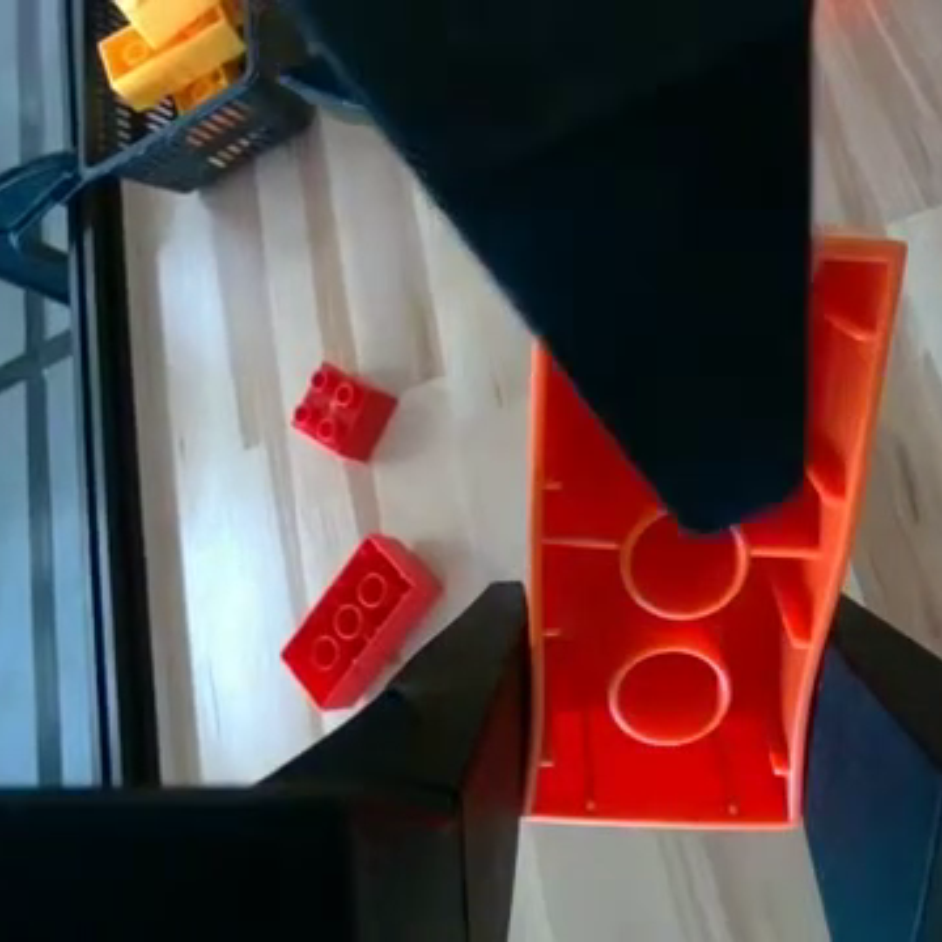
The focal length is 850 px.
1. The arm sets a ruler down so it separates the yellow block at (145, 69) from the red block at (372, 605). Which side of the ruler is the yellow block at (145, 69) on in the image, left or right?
left
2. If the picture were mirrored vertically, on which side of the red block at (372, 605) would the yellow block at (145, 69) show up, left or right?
left
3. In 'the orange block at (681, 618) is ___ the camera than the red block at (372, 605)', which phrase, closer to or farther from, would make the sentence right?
closer to
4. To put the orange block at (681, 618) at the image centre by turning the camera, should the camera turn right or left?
right
